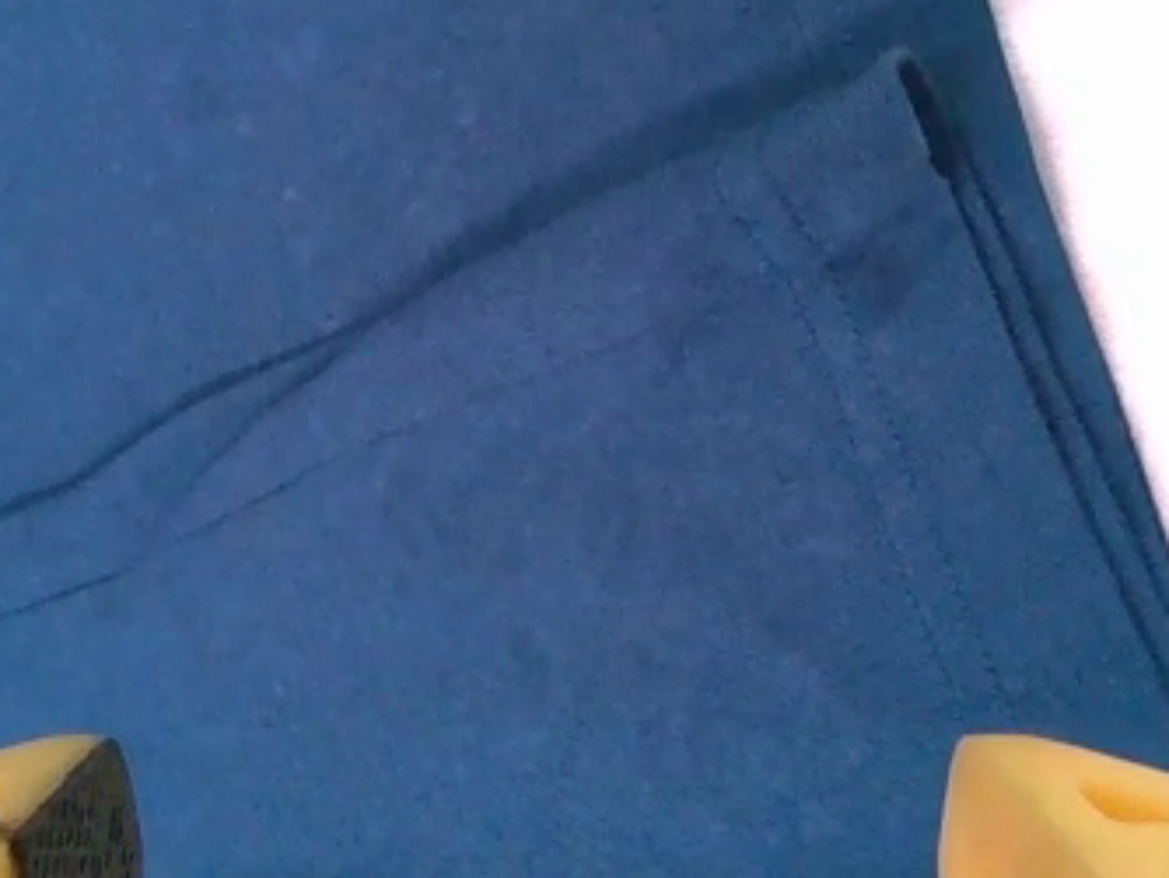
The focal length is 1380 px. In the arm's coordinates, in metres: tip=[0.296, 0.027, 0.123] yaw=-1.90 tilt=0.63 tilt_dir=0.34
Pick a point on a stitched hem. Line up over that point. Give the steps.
Stitched hem: pixel (911, 445)
Where the gripper would land: (859, 559)
Error right in the picture ≈ 0.007 m
Error up in the picture ≈ 0.016 m
Picture right, in the arm's axes = (cos(yaw), sin(yaw)) = (cos(-1.90), sin(-1.90)) = (-0.323, -0.946)
Picture up, in the arm's axes = (-sin(yaw), cos(yaw)) = (0.946, -0.323)
Move = error right × picture right + error up × picture up = 0.007 × (-0.323, -0.946) + 0.016 × (0.946, -0.323) = (0.013, -0.012) m
Target = tip + move = (0.296, 0.027) + (0.013, -0.012) = (0.309, 0.015) m
Distance to move = √(0.013² + (-0.012)²) = 0.018 m
Lined up before the move (within 0.02 m)? 0.018 < 0.02, so yes
